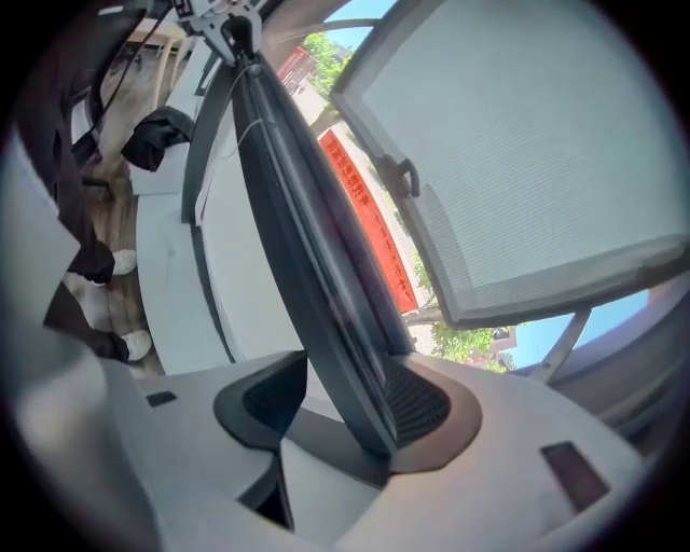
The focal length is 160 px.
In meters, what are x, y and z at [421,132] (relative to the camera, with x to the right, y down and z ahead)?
(0.174, -0.324, 0.289)

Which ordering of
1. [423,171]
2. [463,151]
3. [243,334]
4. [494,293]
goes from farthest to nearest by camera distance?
[243,334], [423,171], [494,293], [463,151]

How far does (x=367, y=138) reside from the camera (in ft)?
1.219

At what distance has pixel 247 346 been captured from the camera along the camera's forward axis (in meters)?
0.617

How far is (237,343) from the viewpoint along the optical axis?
0.683 metres

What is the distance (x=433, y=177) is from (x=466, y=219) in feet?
0.391

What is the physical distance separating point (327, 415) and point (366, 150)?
64.5cm

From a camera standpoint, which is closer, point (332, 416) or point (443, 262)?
point (332, 416)

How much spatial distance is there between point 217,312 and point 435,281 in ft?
3.062

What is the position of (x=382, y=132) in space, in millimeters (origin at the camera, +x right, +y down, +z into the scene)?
(100, -381, 359)

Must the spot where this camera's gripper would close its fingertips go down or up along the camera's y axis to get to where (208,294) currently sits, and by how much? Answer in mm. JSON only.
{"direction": "down", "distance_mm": 64}

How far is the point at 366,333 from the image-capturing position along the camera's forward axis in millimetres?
116

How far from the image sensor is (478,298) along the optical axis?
12.27 inches

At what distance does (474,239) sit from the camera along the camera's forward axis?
290 mm

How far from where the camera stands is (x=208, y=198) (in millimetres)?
567

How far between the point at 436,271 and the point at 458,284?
6.8cm

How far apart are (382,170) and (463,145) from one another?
0.641 ft

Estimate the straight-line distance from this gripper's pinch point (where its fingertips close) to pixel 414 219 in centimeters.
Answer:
35.3

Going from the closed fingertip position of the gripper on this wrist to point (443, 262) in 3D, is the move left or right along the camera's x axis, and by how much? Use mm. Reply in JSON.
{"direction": "right", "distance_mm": 244}

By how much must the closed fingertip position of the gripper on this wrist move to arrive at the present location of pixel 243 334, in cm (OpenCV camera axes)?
(-43.3, 21.8, 50.3)

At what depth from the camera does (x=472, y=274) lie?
0.312 meters

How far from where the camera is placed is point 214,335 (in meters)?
0.638

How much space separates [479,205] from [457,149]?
0.411 feet

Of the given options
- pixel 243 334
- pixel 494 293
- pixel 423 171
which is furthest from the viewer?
pixel 243 334

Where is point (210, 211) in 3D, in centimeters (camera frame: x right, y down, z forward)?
(-59.3, -26.4, 57.4)

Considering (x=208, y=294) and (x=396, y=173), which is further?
(x=208, y=294)

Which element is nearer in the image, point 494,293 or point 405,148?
point 494,293
